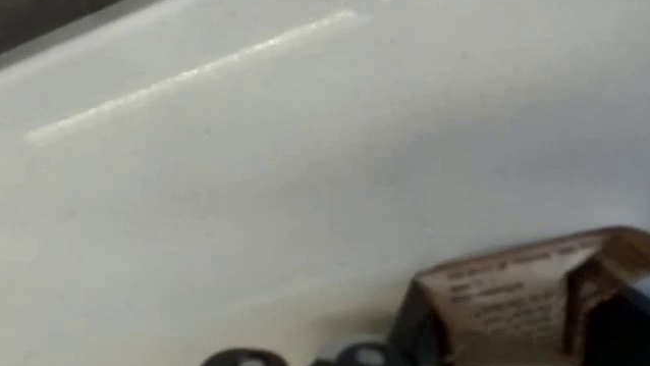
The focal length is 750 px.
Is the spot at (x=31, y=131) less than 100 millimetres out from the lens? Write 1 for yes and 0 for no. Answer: 0
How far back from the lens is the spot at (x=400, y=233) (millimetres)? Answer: About 158 millimetres
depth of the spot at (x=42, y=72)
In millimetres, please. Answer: About 155 millimetres
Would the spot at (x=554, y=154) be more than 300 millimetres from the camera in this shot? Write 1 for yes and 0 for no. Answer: 0
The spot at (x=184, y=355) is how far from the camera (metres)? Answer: About 0.181 metres
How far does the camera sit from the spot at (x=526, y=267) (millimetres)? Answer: About 148 millimetres
